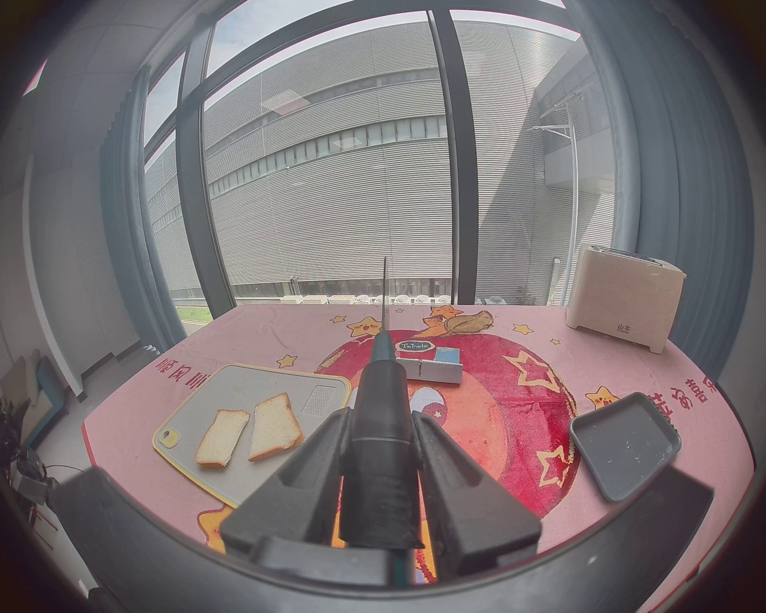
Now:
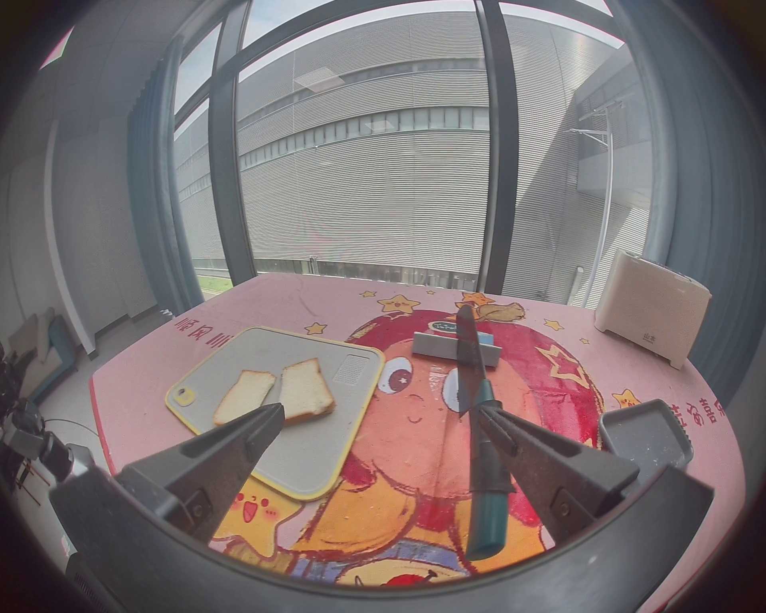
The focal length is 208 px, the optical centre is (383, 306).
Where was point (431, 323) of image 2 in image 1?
[398, 344]
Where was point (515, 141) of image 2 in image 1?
[471, 149]
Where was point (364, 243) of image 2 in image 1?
[336, 263]
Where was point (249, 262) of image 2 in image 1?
[226, 291]
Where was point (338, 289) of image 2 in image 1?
[309, 317]
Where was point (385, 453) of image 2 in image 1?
hidden
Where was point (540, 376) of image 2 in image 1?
[507, 387]
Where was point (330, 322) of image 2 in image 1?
[301, 353]
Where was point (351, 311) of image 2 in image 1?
[321, 339]
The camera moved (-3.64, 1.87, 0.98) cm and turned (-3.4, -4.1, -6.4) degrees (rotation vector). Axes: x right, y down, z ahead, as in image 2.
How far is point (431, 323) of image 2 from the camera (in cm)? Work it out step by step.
Match in image 1: (398, 344)
Lens distortion: small
With the camera's turn undone = (398, 344) rotated by (3.4, 4.1, 6.4) degrees = (409, 334)
Disparity in x = 409 − 431 = -22 px
Pixels from centre = 409 − 383 = 26 px
Depth = (focal length × move right − pixels from centre × move ahead) / disparity = (208 × (-3.64) − 26 × 0.98) / (-22) = (-757.12 − 25.48) / (-22) = -782.6 / (-22) = 35.6 cm
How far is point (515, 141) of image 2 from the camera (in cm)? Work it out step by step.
Match in image 1: (471, 149)
Lens distortion: too large to triangulate
Depth ≈ 46.2 cm
